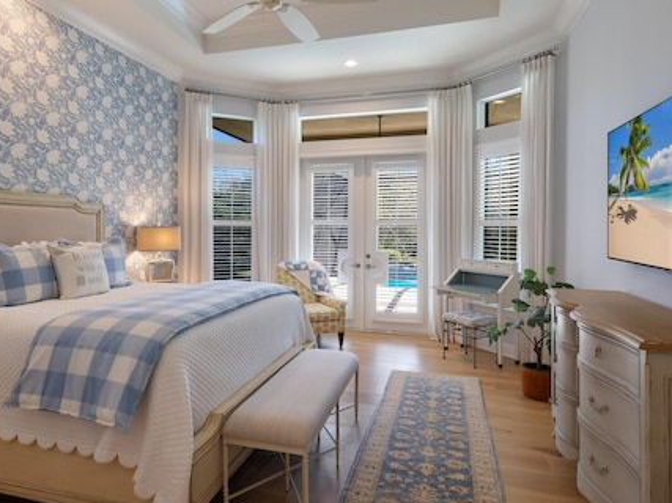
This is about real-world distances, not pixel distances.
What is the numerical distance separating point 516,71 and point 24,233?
469 cm

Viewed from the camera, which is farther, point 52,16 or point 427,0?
point 427,0

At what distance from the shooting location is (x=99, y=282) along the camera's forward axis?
9.94ft

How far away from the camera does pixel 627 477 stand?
1884 mm

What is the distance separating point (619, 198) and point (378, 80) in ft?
11.0

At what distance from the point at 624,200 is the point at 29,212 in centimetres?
387

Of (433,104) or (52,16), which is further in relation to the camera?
(433,104)

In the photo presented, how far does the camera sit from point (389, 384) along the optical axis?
3.92m

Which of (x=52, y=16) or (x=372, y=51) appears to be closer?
(x=52, y=16)

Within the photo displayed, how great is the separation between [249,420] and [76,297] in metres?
1.58

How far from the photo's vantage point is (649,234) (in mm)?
2319

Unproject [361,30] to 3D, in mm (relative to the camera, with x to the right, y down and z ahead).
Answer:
(227, -2056, 4058)

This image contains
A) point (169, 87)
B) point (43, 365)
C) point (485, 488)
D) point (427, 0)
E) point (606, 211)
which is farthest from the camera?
point (169, 87)

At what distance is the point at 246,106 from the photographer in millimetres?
5537

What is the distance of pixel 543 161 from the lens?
13.8 ft

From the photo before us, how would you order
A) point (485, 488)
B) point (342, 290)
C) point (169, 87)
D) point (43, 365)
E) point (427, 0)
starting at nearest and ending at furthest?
1. point (43, 365)
2. point (485, 488)
3. point (427, 0)
4. point (169, 87)
5. point (342, 290)

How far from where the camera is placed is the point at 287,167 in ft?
18.2

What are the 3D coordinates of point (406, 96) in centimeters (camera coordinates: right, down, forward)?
(84, -189, 542)

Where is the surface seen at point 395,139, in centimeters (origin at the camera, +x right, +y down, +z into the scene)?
(72, -139, 550)

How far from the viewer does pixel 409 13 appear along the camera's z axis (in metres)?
3.95

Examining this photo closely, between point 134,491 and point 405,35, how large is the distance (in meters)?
4.01

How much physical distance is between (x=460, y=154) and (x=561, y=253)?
5.03ft

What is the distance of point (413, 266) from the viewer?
5.62 m
